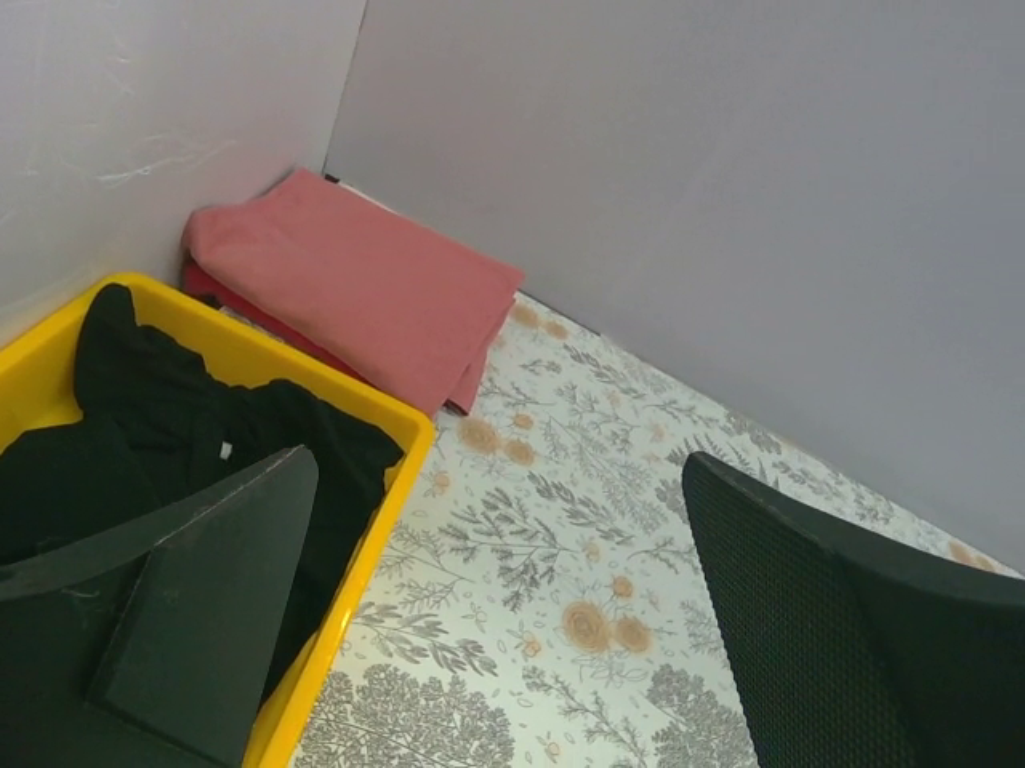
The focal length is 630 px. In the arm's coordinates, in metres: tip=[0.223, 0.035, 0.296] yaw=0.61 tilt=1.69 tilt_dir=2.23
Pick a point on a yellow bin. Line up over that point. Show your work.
Yellow bin: at (37, 364)
Where the gripper would land: (293, 747)
Offset right in the image ≈ -0.196 m
Offset up in the image ≈ 0.186 m
Image right, in the arm's axes = (cos(yaw), sin(yaw)) = (cos(0.61), sin(0.61)) = (0.820, 0.573)
Image up, in the arm's axes = (-sin(yaw), cos(yaw)) = (-0.573, 0.820)
Move = offset right × image right + offset up × image up = -0.196 × (0.820, 0.573) + 0.186 × (-0.573, 0.820) = (-0.267, 0.040) m
New position = tip + move = (0.223, 0.035) + (-0.267, 0.040) = (-0.044, 0.075) m
Length of the move = √((-0.267)² + 0.040²) = 0.270 m
Lined up before moving (within 0.02 m)? 0.270 ≥ 0.02, so no
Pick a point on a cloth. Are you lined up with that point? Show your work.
Cloth: at (389, 295)
Where the gripper would land: (293, 747)
Offset right in the image ≈ -0.001 m
Offset up in the image ≈ 0.374 m
Image right, in the arm's axes = (cos(yaw), sin(yaw)) = (cos(0.61), sin(0.61)) = (0.820, 0.573)
Image up, in the arm's axes = (-sin(yaw), cos(yaw)) = (-0.573, 0.820)
Move = offset right × image right + offset up × image up = -0.001 × (0.820, 0.573) + 0.374 × (-0.573, 0.820) = (-0.215, 0.306) m
New position = tip + move = (0.223, 0.035) + (-0.215, 0.306) = (0.008, 0.341) m
Length of the move = √((-0.215)² + 0.306²) = 0.374 m
Lined up (within 0.02 m)? 0.374 ≥ 0.02, so no
